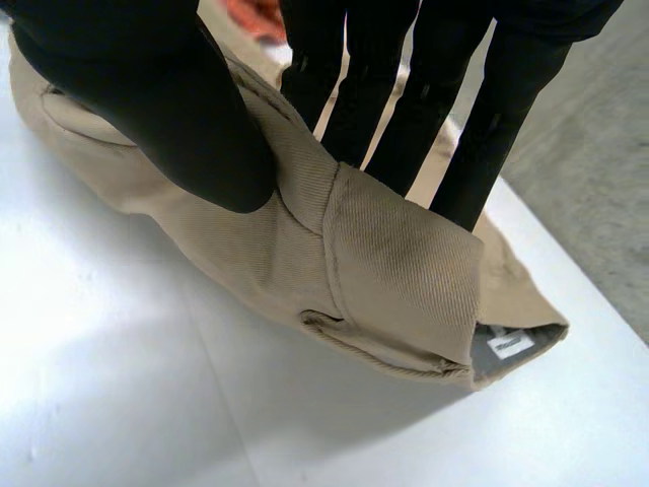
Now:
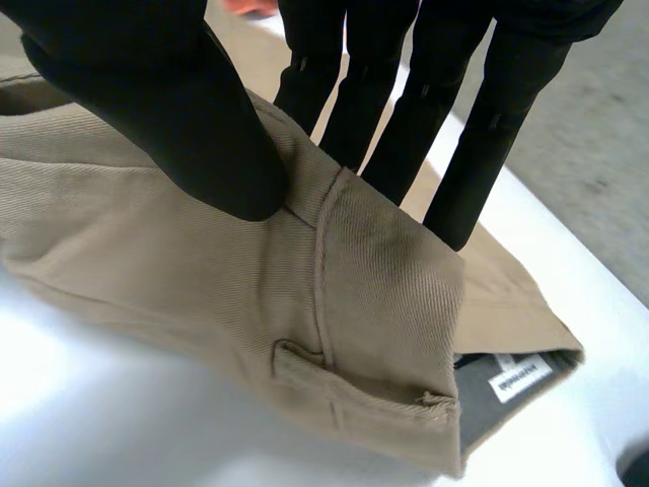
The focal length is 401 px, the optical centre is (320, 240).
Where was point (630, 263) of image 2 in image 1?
out of view
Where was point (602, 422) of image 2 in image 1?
out of view
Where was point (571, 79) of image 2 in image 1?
[622, 130]
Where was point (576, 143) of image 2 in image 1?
[624, 203]
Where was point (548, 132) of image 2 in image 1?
[590, 187]
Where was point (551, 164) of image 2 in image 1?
[591, 224]
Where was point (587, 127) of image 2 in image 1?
[639, 186]
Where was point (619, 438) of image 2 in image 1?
out of view
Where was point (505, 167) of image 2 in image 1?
[538, 222]
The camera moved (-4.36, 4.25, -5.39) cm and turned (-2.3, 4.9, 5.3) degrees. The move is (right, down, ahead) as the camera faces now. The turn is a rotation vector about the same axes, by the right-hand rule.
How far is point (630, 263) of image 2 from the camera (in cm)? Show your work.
Same point in image 1: out of view, so can't triangulate
Depth ≈ 58.3 cm
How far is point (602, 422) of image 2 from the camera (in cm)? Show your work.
Same point in image 1: out of view, so can't triangulate
Depth ≈ 32.3 cm
